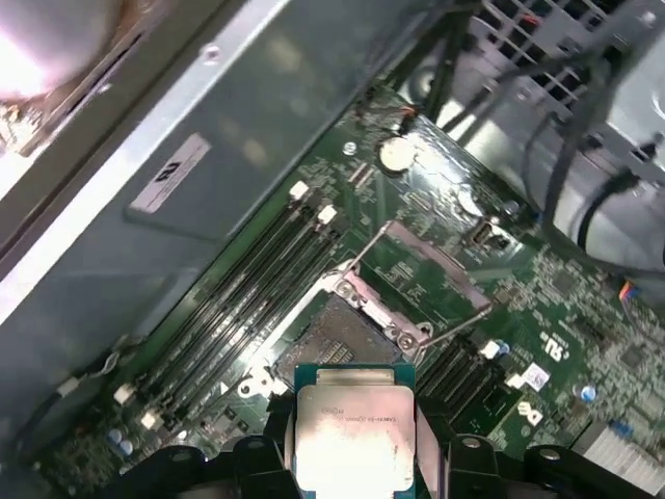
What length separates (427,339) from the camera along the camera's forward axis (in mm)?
238

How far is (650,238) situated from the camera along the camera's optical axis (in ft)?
0.825

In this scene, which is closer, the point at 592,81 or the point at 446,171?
the point at 592,81

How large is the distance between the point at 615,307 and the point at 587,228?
1.92 inches

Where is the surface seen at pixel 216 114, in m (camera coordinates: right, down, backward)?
(-0.032, -0.039, -0.115)

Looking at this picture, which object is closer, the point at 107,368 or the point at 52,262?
the point at 52,262

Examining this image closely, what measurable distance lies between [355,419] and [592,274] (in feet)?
0.583

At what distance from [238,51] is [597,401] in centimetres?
26.3

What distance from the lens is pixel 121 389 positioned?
0.730 ft

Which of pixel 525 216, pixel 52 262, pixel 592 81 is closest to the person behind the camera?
pixel 52 262

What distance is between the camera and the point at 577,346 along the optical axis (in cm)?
23.8

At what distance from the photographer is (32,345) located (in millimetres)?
133

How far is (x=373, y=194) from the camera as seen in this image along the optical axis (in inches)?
9.57

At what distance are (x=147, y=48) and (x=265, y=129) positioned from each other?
74 mm

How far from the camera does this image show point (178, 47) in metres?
0.093

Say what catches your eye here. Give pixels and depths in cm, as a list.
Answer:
- open socket [338, 334]: 23.7 cm
- pale label [171, 176]: 13.1 cm

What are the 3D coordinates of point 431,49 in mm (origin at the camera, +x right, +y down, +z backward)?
(64, -131, -261)

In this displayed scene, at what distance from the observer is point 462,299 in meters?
0.240
